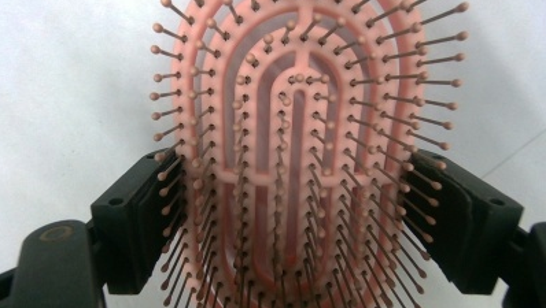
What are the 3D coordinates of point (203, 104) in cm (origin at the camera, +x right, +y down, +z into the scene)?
(-1.8, -1.3, 7.5)

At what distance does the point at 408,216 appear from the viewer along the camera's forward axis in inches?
3.21

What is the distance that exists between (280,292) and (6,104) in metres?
0.109

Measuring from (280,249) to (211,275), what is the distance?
0.021 m

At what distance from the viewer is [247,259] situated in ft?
0.273

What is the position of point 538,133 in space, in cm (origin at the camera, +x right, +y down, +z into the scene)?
(9.0, -0.7, 10.2)

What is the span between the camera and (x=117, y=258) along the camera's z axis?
0.061 meters

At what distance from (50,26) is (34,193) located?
0.058m

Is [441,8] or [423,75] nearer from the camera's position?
[423,75]

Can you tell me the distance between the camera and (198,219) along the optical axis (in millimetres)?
79

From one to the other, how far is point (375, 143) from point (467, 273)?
3.5cm

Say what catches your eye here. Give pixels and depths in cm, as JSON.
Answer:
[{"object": "pink hairbrush", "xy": [298, 158], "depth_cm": 7.8}]

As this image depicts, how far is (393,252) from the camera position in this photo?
8.3 centimetres

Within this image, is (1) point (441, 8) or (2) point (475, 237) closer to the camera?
(2) point (475, 237)

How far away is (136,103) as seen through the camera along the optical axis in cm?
9.8

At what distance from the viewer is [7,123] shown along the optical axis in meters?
0.099

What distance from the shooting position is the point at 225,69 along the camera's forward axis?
0.241 feet
